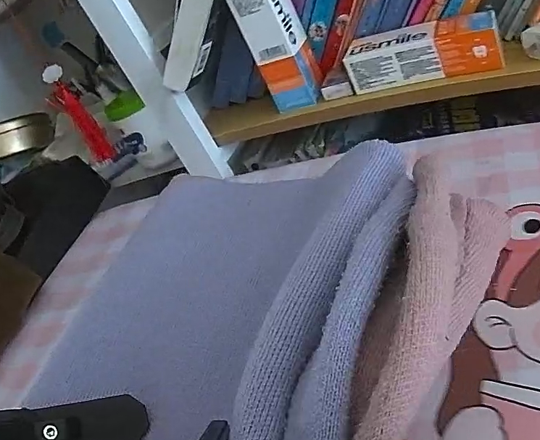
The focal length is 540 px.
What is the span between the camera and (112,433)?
0.524 ft

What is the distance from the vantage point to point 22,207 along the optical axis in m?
0.65

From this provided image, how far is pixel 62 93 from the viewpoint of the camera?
23.87 inches

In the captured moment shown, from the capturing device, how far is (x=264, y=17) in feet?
1.60

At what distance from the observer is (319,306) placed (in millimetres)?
140

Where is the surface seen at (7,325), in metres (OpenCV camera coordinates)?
(-0.282, 0.104, 0.525)

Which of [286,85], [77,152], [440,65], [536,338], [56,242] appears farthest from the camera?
[77,152]

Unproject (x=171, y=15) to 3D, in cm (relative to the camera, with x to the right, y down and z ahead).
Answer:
(-11.3, -23.8, 59.0)

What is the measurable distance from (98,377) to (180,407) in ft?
0.14

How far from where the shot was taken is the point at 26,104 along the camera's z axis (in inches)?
34.06

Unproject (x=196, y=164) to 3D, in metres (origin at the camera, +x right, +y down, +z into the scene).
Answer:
(-0.081, -0.062, 0.593)

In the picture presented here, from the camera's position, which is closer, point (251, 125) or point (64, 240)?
point (251, 125)

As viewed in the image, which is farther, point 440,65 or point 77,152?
point 77,152

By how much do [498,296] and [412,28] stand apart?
29.5 cm

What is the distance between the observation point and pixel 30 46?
885 millimetres

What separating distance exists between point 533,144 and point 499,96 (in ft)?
0.71

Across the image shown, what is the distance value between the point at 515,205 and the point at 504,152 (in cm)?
7.0

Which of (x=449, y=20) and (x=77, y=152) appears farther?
(x=77, y=152)

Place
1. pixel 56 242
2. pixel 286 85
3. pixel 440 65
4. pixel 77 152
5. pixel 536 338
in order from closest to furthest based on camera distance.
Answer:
pixel 536 338, pixel 440 65, pixel 286 85, pixel 56 242, pixel 77 152

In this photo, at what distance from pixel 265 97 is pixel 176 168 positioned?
0.17 metres

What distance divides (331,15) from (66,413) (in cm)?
46.6

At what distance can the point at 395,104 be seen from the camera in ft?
1.60

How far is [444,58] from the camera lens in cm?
45.4
